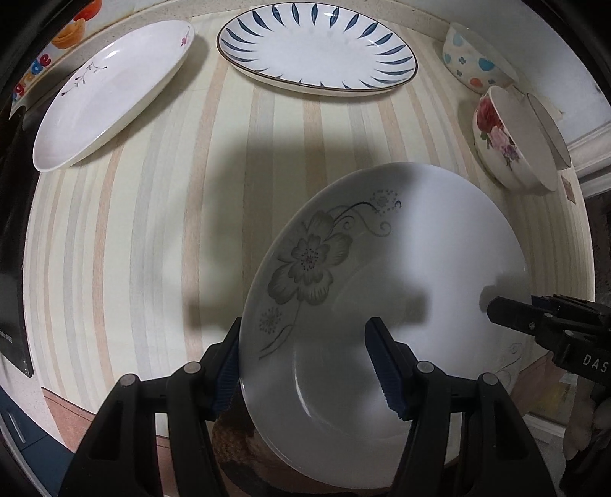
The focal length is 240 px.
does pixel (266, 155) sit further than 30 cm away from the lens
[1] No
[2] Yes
[1] No
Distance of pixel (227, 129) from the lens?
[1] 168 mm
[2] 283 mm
[1] 168 mm
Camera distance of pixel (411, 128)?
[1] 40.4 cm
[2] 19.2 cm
[2] 19.2 cm
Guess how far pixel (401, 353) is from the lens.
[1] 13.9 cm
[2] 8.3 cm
[2] 8.3 cm
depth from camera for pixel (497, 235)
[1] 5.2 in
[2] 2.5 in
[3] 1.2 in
[1] 5.2 in
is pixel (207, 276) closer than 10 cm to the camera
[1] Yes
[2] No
[2] No
